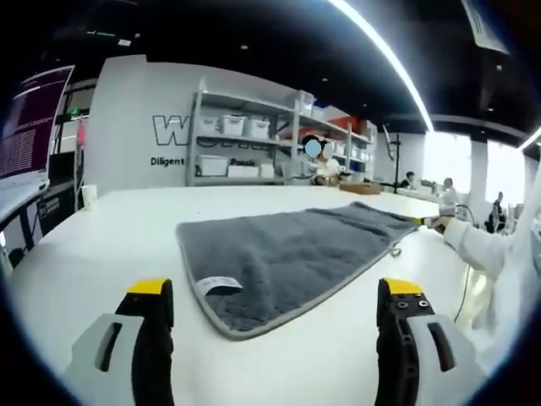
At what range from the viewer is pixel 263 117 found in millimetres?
2992

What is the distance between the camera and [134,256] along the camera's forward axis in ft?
0.72

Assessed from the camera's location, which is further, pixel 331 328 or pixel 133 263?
pixel 133 263

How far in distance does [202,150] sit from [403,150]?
6173mm

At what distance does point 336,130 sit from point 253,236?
3.72 metres

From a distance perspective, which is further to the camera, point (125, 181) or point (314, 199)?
point (125, 181)

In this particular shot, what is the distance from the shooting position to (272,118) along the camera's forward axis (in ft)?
10.12

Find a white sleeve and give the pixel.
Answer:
[473, 245]

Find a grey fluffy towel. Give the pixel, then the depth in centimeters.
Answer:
(296, 250), 31.1 centimeters

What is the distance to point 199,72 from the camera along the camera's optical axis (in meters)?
2.17

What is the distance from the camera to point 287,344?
124 mm

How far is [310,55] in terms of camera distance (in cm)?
212.3

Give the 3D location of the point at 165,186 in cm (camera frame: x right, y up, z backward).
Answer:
(-162.1, 24.1, -233.0)

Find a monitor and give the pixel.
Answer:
(29, 128)

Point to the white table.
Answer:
(110,245)

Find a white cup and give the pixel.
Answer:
[89,197]

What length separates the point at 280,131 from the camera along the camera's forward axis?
126.28 inches

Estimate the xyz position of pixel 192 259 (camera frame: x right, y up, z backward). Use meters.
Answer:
(-0.124, -0.087, -0.245)

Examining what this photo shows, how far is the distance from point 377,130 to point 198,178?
598.0 cm

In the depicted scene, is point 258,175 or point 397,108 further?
point 397,108

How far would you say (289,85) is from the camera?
10.233ft

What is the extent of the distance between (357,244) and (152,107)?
9.562ft

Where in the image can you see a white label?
(218, 281)
